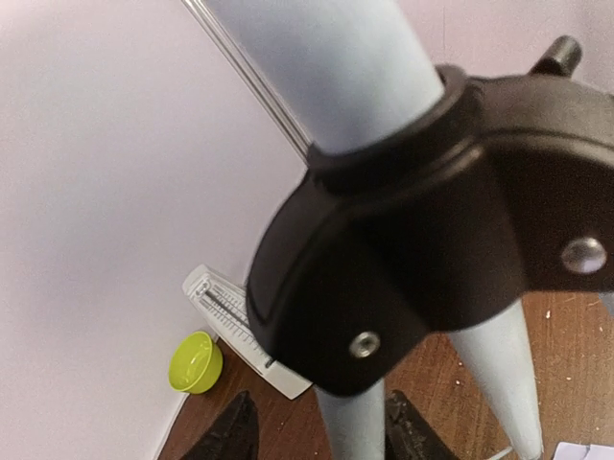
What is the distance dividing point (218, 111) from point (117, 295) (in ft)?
1.387

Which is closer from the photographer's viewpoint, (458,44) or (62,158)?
(62,158)

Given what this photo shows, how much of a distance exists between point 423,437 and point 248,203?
2.148 feet

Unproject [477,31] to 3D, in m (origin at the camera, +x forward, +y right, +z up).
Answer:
(0.431, 0.281, 0.362)

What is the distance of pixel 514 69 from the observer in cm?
44.8

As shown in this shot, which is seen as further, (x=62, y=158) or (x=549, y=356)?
(x=62, y=158)

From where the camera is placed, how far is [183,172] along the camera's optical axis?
1.868ft

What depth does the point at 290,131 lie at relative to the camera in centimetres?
78.1

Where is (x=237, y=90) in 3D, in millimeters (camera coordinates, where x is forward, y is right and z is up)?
(673, -178, 343)

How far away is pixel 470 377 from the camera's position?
296 mm

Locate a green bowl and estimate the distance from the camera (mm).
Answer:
(195, 362), 522 mm

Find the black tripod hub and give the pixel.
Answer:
(432, 240)

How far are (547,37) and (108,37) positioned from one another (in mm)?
779

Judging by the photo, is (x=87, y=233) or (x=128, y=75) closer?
(x=87, y=233)

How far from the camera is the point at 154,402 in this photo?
0.480 m

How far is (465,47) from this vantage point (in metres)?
0.465

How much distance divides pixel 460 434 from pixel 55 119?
2.283 feet

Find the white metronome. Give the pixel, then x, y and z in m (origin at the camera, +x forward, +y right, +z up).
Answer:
[235, 331], at (0.348, -0.090, -0.103)

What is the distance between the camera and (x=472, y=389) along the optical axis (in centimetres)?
28.5

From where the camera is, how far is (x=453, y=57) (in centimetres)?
49.3
